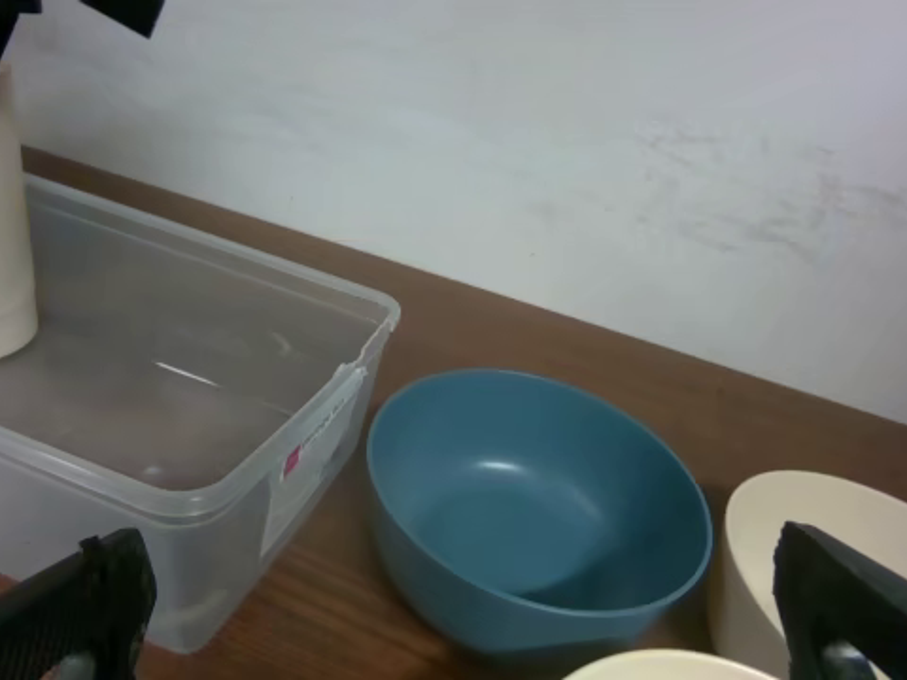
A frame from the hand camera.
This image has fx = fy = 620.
Relative to the end effector, the blue bowl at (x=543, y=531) falls on the right.
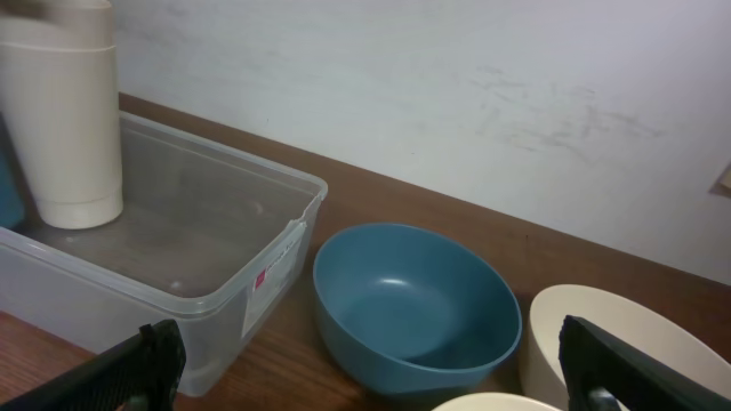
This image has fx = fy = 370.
Relative to the end effector, the blue bowl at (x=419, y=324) falls on the right.
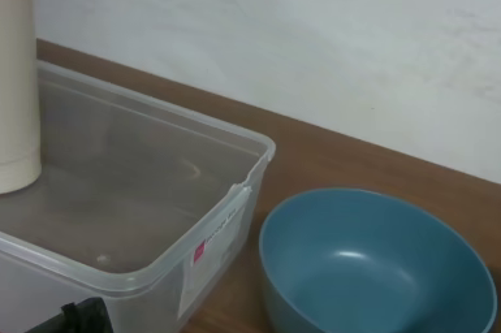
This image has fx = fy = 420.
Relative to the end effector, the blue bowl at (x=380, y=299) falls on the right.
